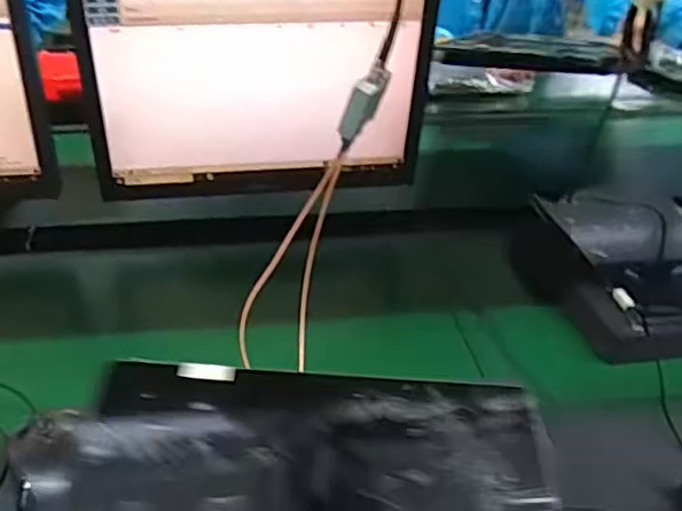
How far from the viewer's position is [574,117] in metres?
1.273

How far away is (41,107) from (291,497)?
20.13 inches

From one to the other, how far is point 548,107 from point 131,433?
37.47 inches

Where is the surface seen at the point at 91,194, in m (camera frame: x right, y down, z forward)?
(-0.293, -0.072, 0.778)

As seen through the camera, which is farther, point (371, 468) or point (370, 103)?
point (371, 468)

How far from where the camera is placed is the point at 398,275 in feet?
2.736

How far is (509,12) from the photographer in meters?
1.358

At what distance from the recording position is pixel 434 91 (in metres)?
1.163

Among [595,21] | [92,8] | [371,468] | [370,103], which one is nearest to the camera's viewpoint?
[370,103]

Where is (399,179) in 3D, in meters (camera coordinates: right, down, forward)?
(0.069, -0.090, 0.805)

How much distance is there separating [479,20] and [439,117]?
34.4 cm

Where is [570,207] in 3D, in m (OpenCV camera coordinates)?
(0.267, -0.056, 0.802)

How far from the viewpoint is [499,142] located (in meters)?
1.307

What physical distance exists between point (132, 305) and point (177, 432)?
0.568 ft

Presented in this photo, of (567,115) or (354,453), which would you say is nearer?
(354,453)

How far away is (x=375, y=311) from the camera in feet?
2.760

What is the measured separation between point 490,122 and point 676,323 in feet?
2.302

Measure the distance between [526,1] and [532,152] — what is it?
30.5 cm

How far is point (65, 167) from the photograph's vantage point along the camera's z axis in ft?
2.455

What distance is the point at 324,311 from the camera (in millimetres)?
827

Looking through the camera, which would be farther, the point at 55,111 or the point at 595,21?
the point at 595,21

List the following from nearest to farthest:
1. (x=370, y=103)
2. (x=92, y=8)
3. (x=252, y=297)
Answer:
(x=370, y=103) < (x=252, y=297) < (x=92, y=8)

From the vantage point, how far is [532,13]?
4.451ft
